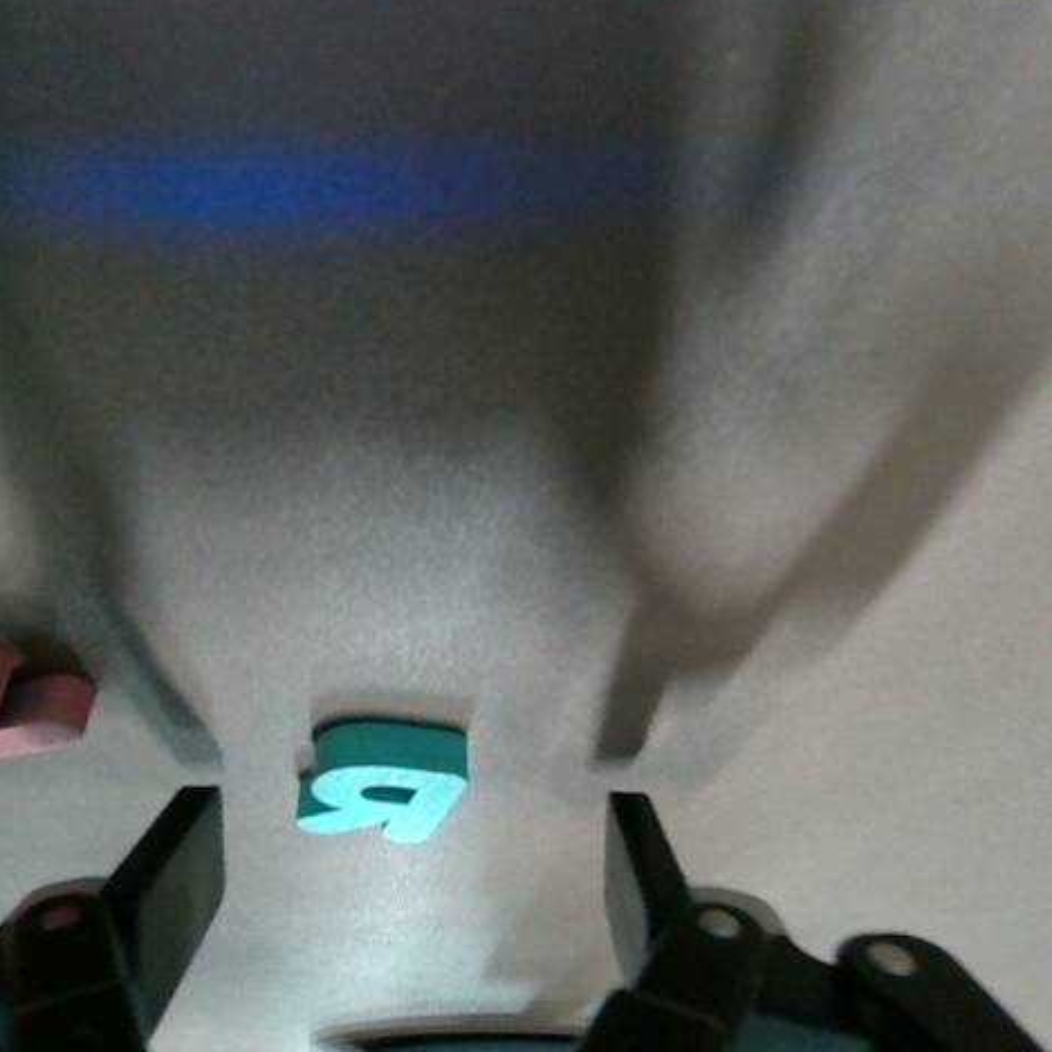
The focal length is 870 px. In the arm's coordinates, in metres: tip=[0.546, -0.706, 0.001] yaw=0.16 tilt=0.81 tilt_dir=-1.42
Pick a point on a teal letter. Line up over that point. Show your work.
Teal letter: at (395, 777)
Spot straight below the gripper: (415, 839)
Error right in the picture ≈ -0.001 m
Error up in the picture ≈ 0.032 m
Picture right, in the arm's axes = (cos(yaw), sin(yaw)) = (cos(0.16), sin(0.16)) = (0.987, 0.159)
Picture up, in the arm's axes = (-sin(yaw), cos(yaw)) = (-0.159, 0.987)
Move = error right × picture right + error up × picture up = -0.001 × (0.987, 0.159) + 0.032 × (-0.159, 0.987) = (-0.006, 0.031) m
New position = tip + move = (0.546, -0.706) + (-0.006, 0.031) = (0.540, -0.675) m
Distance to move = √((-0.006)² + 0.031²) = 0.032 m
Already lined up (within 0.02 m)? 0.032 ≥ 0.02, so no
